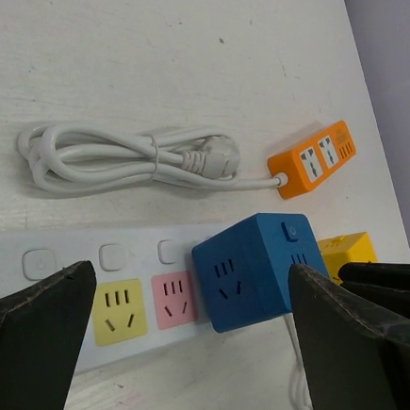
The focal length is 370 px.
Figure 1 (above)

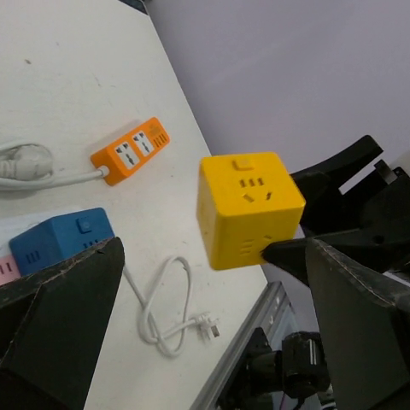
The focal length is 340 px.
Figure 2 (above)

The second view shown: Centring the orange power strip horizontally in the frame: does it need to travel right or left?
Right.
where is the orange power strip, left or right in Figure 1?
Right.
